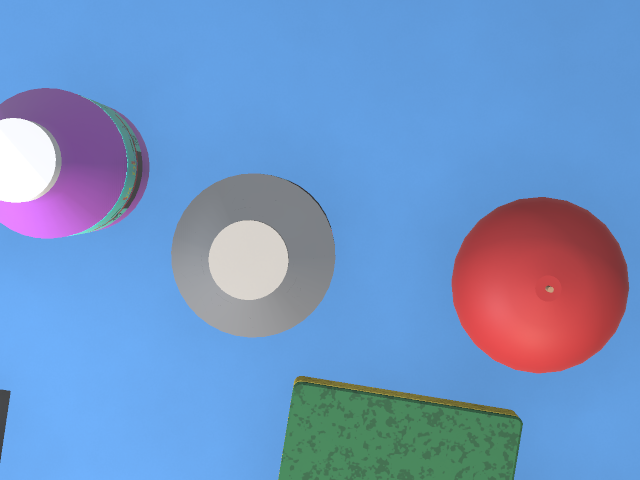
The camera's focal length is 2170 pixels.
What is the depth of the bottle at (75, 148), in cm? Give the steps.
Physical span ≈ 5.6 cm
Opposite edges: (75, 93), (75, 234)
Span in the image = 234 − 93 = 141 px
Depth = focal length × physical span / span in the image = 2170 × 5.6 / 141 = 86.2 cm
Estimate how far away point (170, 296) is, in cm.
100.3
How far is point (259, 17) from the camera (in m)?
1.000
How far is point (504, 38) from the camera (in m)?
1.000
